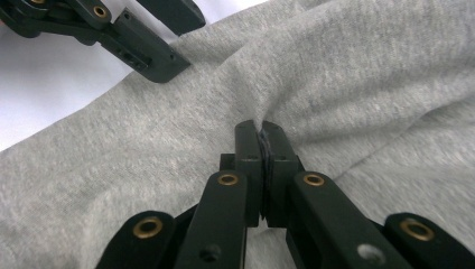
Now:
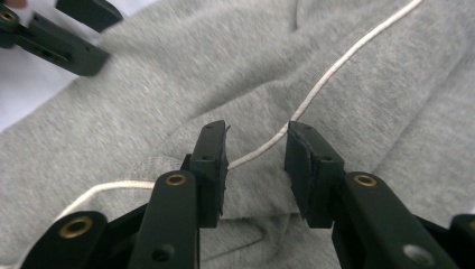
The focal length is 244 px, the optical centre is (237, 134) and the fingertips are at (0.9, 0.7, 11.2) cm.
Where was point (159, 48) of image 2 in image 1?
[239, 62]
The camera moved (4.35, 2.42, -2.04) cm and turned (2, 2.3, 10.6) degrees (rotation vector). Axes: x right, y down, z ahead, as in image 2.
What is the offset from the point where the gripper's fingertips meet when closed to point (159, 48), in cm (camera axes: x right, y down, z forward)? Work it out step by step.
Same point in image 1: (239, 62)
Lens distortion: small
Corrected for the turn = (239, 62) rotated by (-2, -2.3, -10.6) degrees = (217, 73)
Disparity in x = 217 - 159 = 58 px
Pixels from centre = 217 - 237 = -20 px
Depth = (focal length · move right - pixels from centre · move ahead) / disparity = (244 · 4.35 - (-20) · (-2.04)) / 58 = (1061.4 - 40.8) / 58 = 1020.6 / 58 = 17.6 cm
Right of the camera = (x - centre x) · depth / focal length = (159 - 237) · 17.6 / 244 = -5.6 cm
Down from the camera = (y - centre y) · depth / focal length = (48 - 134) · 17.6 / 244 = -6.2 cm
Offset = (right, down, depth) - fingertips = (-5.6, -6.2, 17.6) - (0.9, 0.7, 11.2) = (-6.5, -6.9, 6.4) cm
Between the fingers? no
